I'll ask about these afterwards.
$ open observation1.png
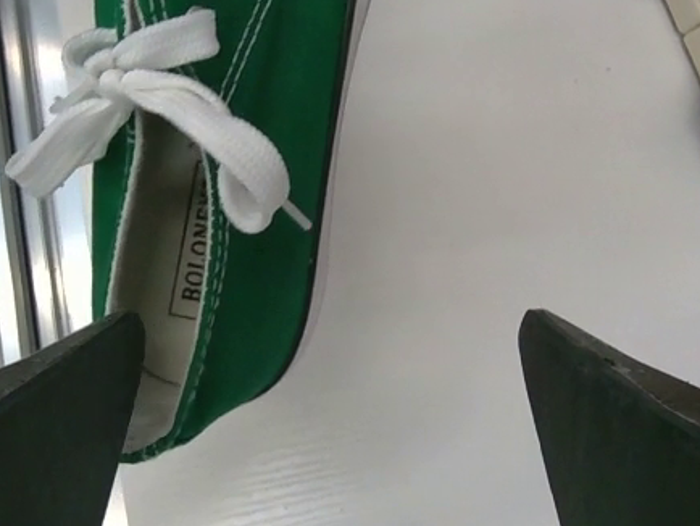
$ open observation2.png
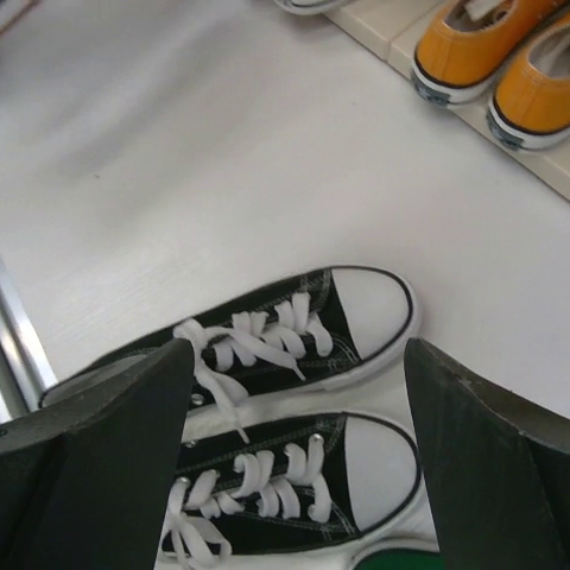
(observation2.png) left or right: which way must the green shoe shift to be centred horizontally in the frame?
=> left
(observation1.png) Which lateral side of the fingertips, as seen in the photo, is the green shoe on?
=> left
